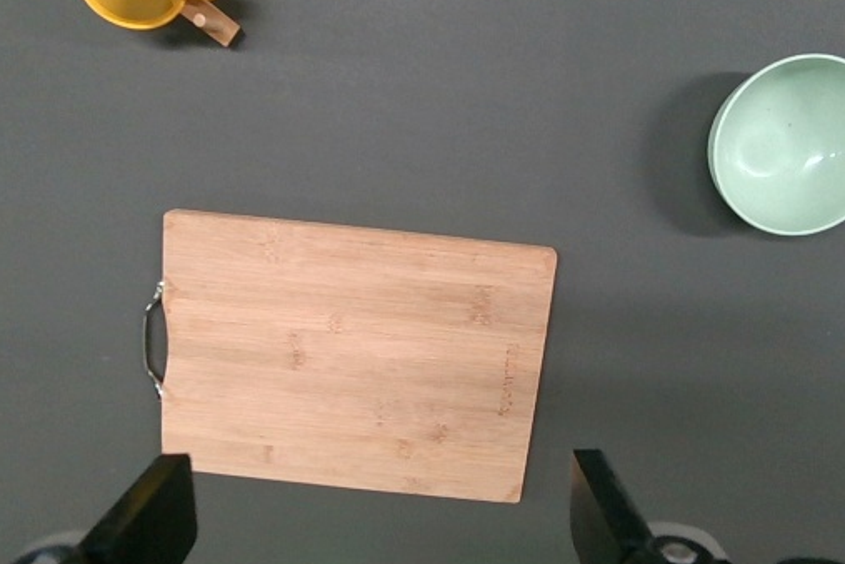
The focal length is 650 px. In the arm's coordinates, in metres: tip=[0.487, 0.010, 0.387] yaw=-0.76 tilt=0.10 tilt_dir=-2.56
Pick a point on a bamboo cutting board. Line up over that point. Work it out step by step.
Bamboo cutting board: at (344, 357)
Spot straight below the gripper: (423, 238)
Offset right in the picture ~ -0.071 m
Offset up in the picture ~ -0.104 m
Picture right, in the arm's axes = (cos(yaw), sin(yaw)) = (cos(-0.76), sin(-0.76)) = (0.725, -0.689)
Picture up, in the arm's axes = (-sin(yaw), cos(yaw)) = (0.689, 0.725)
Move = offset right * picture right + offset up * picture up = -0.071 * (0.725, -0.689) + (-0.104) * (0.689, 0.725) = (-0.123, -0.026) m
Goal = tip + move = (0.487, 0.010) + (-0.123, -0.026) = (0.364, -0.016) m
Distance to move = sqrt((-0.123)**2 + (-0.026)**2) = 0.126 m
Already lined up (within 0.02 m)? 0.126 >= 0.02, so no
